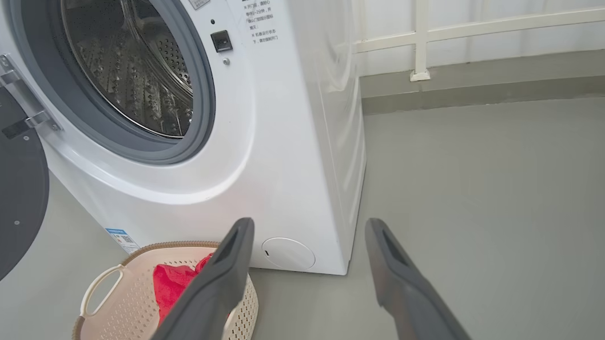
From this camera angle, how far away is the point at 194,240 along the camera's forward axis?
0.560 m

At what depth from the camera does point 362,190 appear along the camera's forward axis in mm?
717

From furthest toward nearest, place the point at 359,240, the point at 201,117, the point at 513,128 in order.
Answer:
the point at 513,128 → the point at 359,240 → the point at 201,117

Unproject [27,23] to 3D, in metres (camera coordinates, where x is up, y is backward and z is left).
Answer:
(0.204, -0.375, 0.382)

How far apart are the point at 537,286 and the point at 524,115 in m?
0.586

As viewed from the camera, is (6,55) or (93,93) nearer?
(6,55)

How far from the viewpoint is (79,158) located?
517mm

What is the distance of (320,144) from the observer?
1.176ft

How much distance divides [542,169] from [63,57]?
98.2 cm

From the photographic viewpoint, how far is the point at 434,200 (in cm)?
63.8

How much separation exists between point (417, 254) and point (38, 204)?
27.21 inches

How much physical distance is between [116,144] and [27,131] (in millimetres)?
141

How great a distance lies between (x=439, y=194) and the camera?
650mm

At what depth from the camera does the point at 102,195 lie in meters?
0.553

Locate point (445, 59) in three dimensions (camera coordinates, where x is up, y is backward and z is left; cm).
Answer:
(40.1, -102.1, -52.1)

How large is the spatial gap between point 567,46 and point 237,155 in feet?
3.846

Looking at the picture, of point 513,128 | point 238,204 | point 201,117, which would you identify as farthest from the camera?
point 513,128

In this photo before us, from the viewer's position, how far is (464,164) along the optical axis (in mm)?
716

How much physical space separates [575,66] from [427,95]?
45.0 centimetres

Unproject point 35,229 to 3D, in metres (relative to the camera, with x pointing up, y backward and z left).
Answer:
(-0.103, -0.469, 0.465)

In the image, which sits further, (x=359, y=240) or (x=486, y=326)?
(x=359, y=240)

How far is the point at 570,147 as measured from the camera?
67.3cm

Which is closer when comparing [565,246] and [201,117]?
[201,117]
